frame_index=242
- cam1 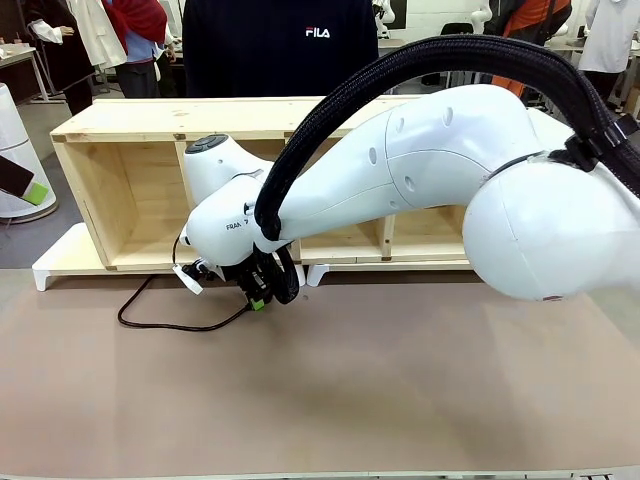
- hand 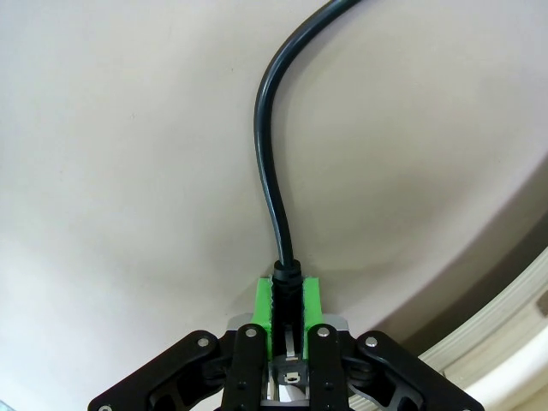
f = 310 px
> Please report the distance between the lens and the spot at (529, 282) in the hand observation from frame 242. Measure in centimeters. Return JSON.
{"answer_cm": 9.3}
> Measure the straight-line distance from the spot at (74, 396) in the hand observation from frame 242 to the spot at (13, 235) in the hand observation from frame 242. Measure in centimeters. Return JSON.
{"answer_cm": 24.1}
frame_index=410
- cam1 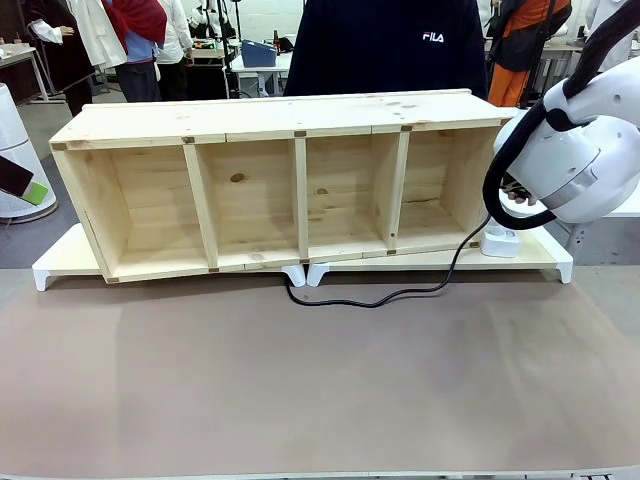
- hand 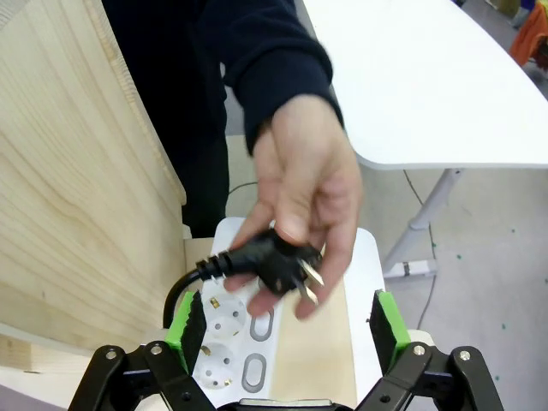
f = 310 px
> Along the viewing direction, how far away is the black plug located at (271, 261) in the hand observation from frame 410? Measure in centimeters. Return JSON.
{"answer_cm": 16.5}
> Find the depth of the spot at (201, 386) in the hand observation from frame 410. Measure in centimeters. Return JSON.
{"answer_cm": 21.1}
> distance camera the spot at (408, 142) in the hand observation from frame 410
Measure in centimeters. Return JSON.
{"answer_cm": 45.8}
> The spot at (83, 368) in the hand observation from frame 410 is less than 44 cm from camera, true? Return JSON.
{"answer": true}
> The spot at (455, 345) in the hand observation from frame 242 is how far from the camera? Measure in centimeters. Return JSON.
{"answer_cm": 11.1}
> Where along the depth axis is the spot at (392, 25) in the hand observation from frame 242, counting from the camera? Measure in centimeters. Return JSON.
{"answer_cm": 9.6}
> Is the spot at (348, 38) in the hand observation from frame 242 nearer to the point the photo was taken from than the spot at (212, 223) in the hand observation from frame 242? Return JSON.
{"answer": true}
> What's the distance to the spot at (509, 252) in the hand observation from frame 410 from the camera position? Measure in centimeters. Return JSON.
{"answer_cm": 125.8}
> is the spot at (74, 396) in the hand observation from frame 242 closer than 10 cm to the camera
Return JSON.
{"answer": false}
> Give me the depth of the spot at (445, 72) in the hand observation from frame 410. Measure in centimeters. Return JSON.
{"answer_cm": 57.7}
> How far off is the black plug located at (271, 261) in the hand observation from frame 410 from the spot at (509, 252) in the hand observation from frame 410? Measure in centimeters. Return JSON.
{"answer_cm": 163.4}
